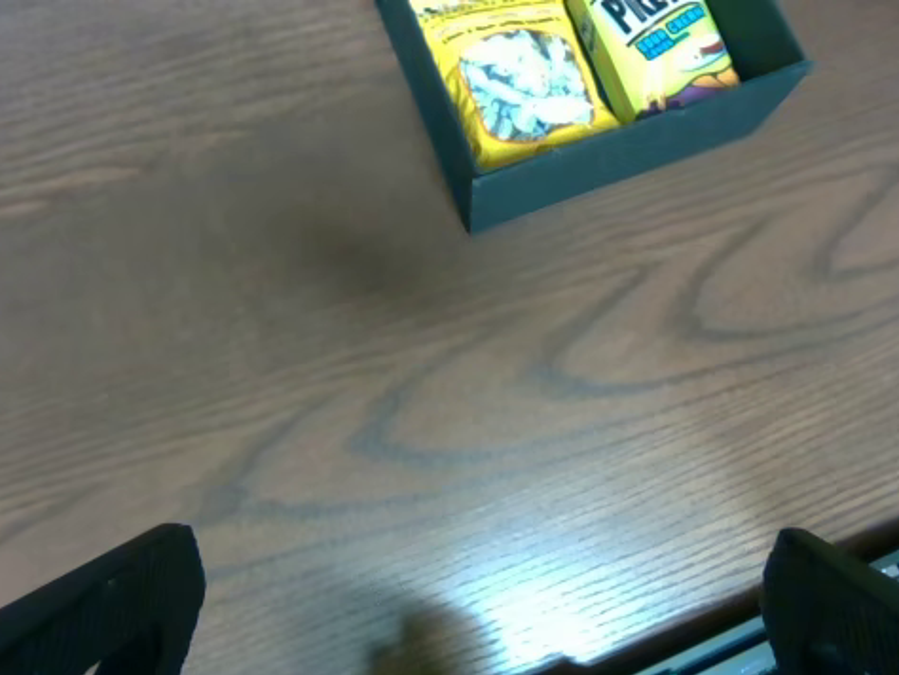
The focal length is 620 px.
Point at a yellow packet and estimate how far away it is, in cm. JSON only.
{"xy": [499, 40], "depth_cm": 37.4}
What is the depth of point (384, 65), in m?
0.410
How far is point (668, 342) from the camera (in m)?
0.379
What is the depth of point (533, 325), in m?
0.379
